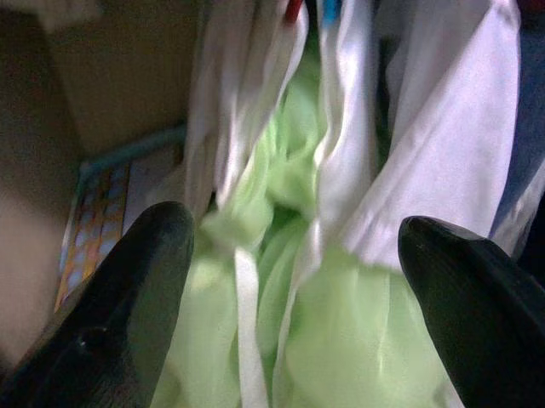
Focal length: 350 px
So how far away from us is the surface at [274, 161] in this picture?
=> It's about 9.4 inches away.
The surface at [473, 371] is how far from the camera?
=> Roughly 2.8 inches.
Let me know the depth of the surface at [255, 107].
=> Close to 8.9 inches.
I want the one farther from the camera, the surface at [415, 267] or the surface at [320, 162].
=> I think the surface at [320, 162].
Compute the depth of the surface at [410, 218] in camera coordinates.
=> Looks like 4.0 inches.
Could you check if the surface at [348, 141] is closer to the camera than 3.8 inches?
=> no
